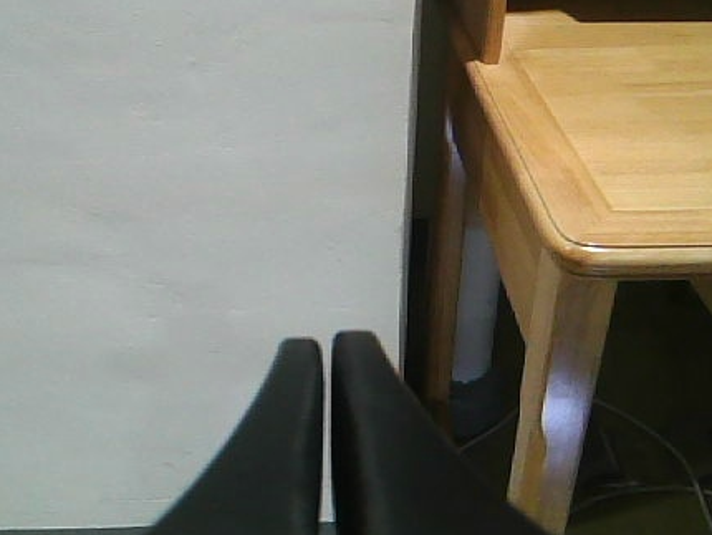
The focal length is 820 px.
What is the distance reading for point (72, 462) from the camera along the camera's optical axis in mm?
1031

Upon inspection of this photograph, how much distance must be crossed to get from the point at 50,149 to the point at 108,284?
0.542 feet

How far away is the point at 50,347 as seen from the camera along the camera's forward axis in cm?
91.8

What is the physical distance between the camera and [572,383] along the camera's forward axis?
58.6 centimetres

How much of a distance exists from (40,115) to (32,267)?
0.590ft

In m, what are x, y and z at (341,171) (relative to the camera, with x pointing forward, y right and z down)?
(0.813, -0.014, -0.095)

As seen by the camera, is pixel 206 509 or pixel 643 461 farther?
pixel 643 461

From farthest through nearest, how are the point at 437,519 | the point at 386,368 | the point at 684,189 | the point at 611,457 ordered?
the point at 611,457 > the point at 684,189 > the point at 386,368 > the point at 437,519

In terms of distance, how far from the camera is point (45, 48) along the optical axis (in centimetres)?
71.6

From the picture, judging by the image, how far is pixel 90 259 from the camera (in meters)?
0.853

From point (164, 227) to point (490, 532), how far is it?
2.605 ft

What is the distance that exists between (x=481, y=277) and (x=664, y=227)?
530mm

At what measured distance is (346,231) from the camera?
75.3cm

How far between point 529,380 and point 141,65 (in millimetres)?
432

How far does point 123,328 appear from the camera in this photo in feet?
2.984

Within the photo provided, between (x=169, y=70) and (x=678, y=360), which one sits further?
(x=678, y=360)

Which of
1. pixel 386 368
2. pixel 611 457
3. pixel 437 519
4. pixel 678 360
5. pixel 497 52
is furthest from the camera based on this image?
pixel 678 360

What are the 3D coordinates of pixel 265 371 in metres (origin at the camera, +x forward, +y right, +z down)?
(0.962, -0.105, 0.120)

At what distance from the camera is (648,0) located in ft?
2.669

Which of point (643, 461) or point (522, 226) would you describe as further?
point (643, 461)

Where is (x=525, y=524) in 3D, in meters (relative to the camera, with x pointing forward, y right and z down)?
(0.072, 0.014, 0.021)

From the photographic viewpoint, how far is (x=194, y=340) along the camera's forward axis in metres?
0.926

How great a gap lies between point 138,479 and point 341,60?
0.610 m
